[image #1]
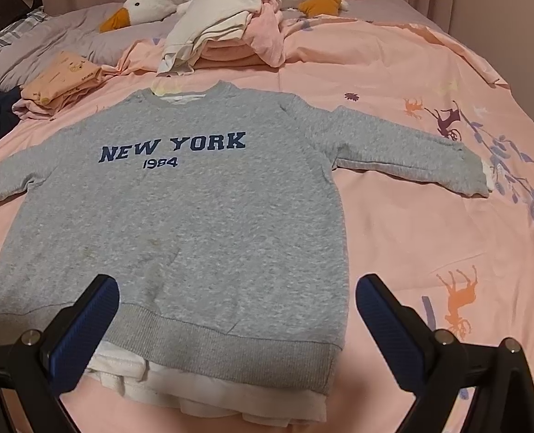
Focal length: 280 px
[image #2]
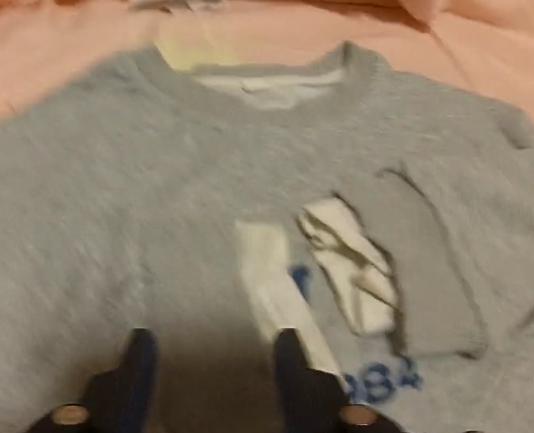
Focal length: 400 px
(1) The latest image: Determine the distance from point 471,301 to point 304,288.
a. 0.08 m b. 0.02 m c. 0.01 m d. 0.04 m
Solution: a
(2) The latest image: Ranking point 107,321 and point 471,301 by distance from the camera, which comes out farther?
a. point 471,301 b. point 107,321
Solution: a
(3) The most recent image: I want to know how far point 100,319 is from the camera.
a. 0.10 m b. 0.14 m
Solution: b
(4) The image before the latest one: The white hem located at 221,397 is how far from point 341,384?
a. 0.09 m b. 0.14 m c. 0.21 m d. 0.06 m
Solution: a
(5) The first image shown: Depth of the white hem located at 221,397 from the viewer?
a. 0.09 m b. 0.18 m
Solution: b
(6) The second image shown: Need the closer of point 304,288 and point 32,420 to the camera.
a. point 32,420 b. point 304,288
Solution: a
